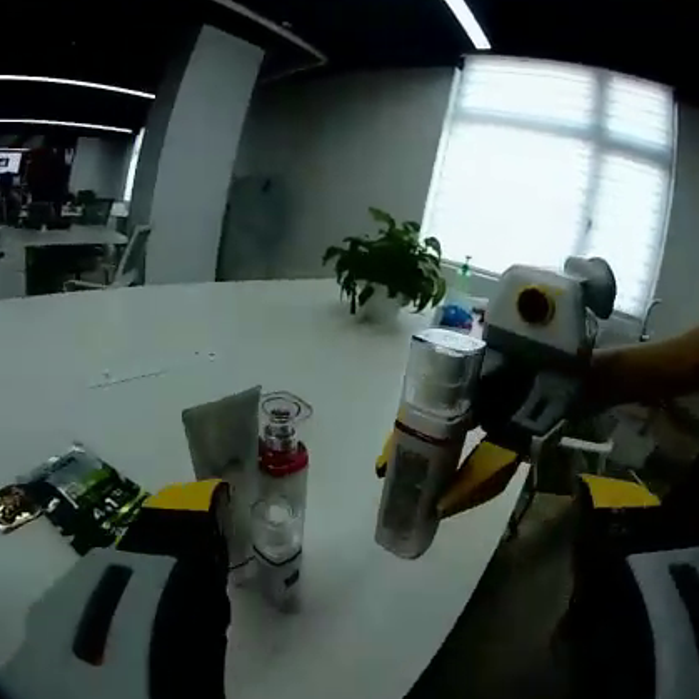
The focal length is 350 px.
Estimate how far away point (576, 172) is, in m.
2.093
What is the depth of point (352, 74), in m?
2.749
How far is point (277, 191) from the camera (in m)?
3.206
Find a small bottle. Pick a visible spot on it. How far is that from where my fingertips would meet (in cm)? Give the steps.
Where the fingertips would meet: at (394, 458), depth ≈ 12.4 cm
Small bottle: at (446, 359), depth ≈ 14.1 cm
Forward = object depth - fingertip depth = 14.1 - 12.4 = 1.7 cm
Right of the fingertips ≈ 2.0 cm
Down from the fingertips ≈ -3.5 cm
Distance = sqrt(forward^2 + right^2 + down^2) = sqrt(1.7^2 + 2.0^2 + (-3.5)^2) = 4.4 cm
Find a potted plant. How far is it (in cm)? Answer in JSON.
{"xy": [389, 271], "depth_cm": 106.1}
